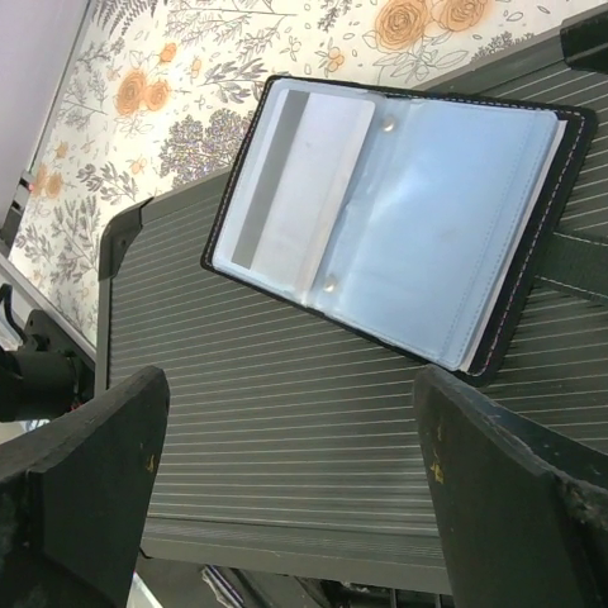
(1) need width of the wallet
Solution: 9.8 centimeters
